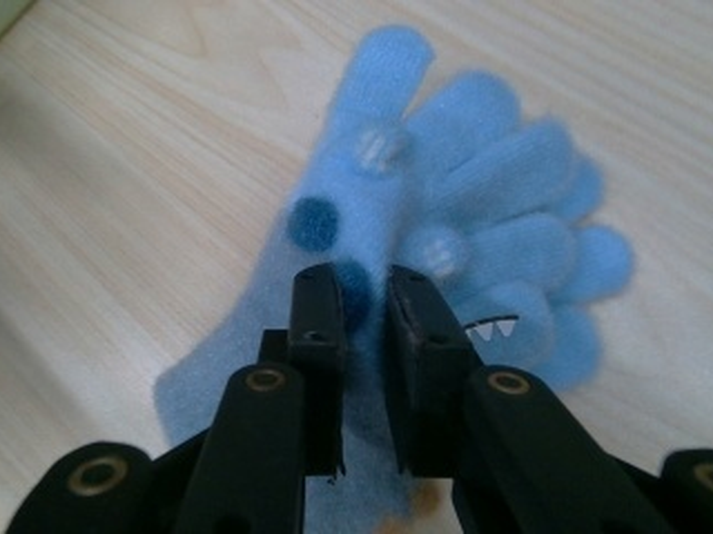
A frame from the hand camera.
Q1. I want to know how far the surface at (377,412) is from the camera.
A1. 8.6 centimetres

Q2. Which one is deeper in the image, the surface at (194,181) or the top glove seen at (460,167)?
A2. The surface at (194,181)

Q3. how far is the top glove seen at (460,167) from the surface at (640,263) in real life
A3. 7.8 centimetres

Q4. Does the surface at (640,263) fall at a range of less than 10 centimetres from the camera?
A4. No

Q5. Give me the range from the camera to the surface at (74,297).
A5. 16.1 centimetres

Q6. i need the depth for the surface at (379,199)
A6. 8.9 centimetres

